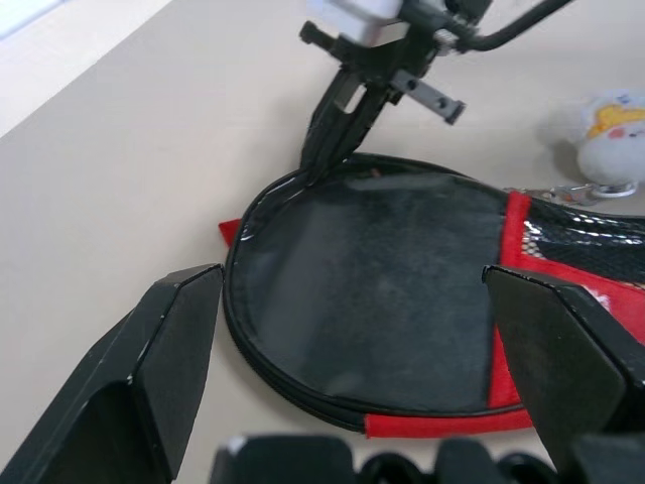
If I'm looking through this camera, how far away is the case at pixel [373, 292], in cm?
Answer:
22.8
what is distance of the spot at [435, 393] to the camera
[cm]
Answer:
19.0
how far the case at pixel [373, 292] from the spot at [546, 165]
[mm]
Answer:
162
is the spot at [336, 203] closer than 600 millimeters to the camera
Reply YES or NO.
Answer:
YES
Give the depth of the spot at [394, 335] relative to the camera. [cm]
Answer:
21.2
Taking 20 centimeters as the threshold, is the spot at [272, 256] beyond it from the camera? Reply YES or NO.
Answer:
YES
